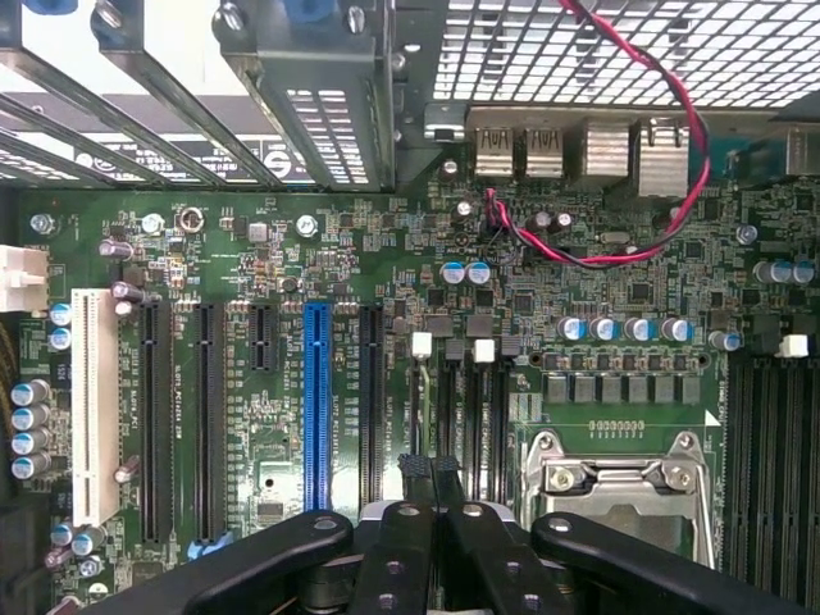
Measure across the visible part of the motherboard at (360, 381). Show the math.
True size ≈ 26.5 cm
Edge pixels: (29, 398), (729, 364)
Apparent size = √((729 − 29)² + (398 − 364)²) = 701 px
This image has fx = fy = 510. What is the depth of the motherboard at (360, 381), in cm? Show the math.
Depth = focal length × true size ÷ apparent size = 510 × 26.5 ÷ 701 = 19.3 cm
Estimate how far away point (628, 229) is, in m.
0.194
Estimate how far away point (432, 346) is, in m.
0.191
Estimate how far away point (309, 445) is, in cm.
18.4
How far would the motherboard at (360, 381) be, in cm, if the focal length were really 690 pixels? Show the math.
Depth = focal length × true size ÷ apparent size = 690 × 26.5 ÷ 701 = 26.1 cm
